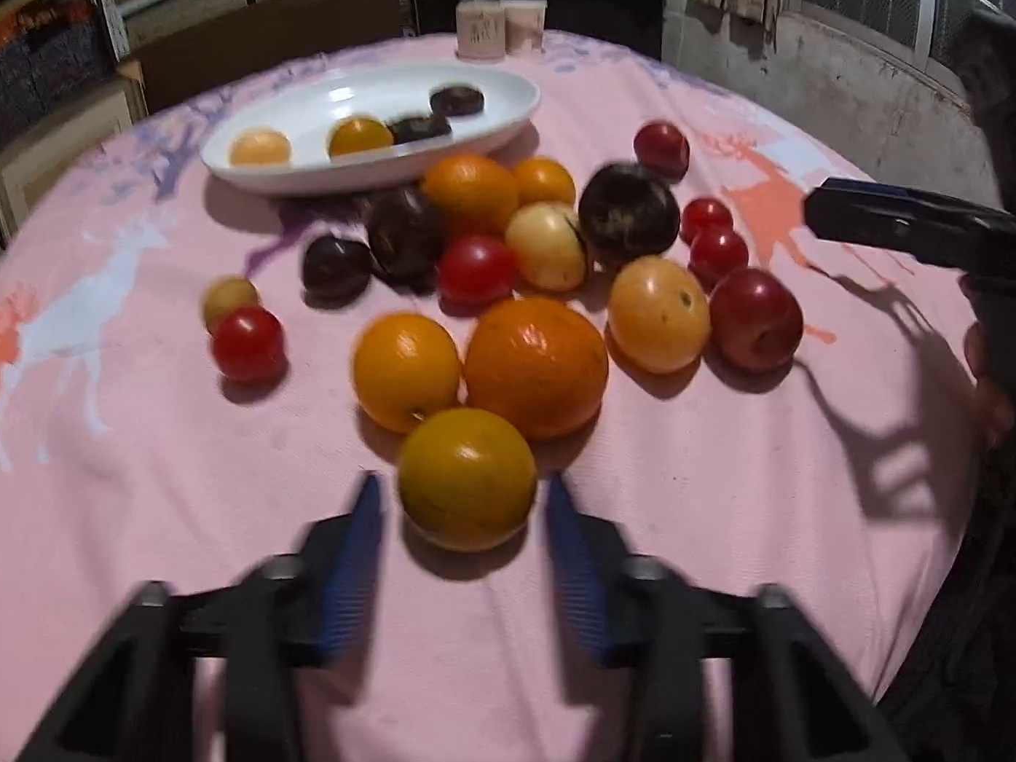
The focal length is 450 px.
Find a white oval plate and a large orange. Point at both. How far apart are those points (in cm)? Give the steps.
White oval plate: pixel (389, 92), depth: about 36.3 cm
Large orange: pixel (534, 361), depth: about 12.3 cm
Gap across the image: about 27.9 cm
Depth gap = 36.3 - 12.3 = 24.0 cm
Distance = sqrt(gap across the image^2 + depth gap^2) = sqrt(27.9^2 + 24.0^2) = 36.8 cm
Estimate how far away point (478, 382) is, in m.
0.129
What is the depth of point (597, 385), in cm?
12.9
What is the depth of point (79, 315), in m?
0.193
